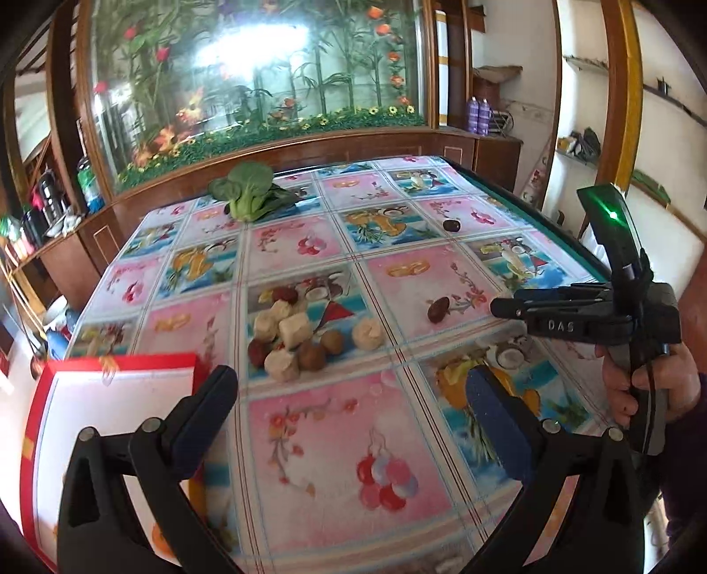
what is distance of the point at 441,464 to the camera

From where the picture was taken, the point at 441,464 is about 0.15 m away.

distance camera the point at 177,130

The camera's distance to the point at 177,130 comes out to 0.89 m.

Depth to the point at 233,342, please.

Looking through the camera, the point at 233,342 is about 0.24 m away.

